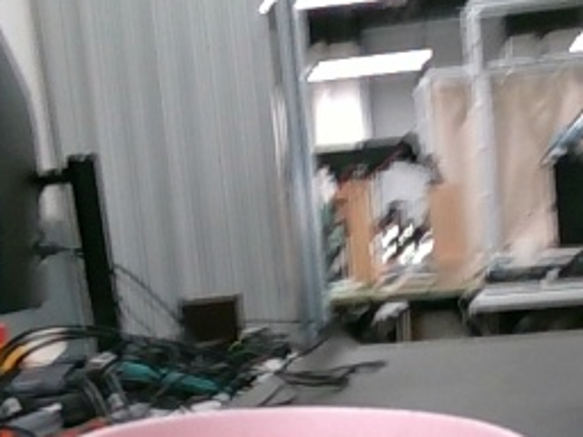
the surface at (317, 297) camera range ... 157 cm
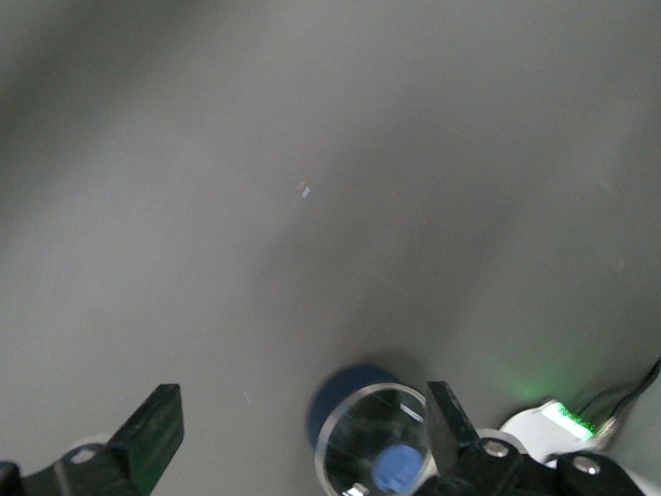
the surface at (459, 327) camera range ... 65 cm
